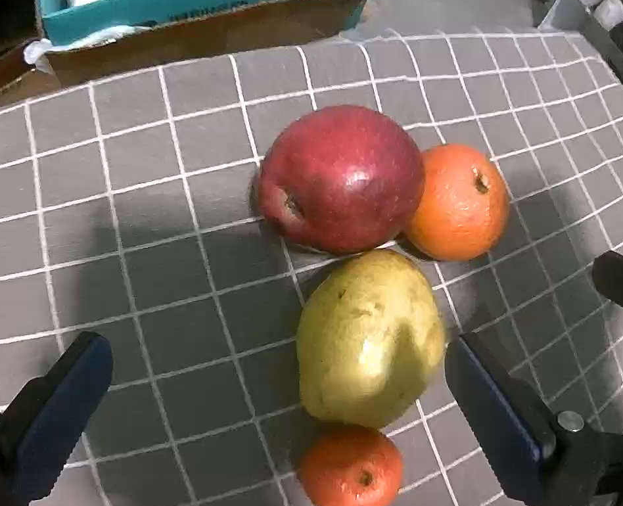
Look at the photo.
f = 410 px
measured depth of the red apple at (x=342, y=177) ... 0.15 m
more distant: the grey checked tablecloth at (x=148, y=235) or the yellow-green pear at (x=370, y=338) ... the grey checked tablecloth
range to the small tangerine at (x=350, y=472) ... 0.15 m
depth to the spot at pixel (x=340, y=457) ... 0.15 m
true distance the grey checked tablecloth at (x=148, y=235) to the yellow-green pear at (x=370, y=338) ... 0.12 m
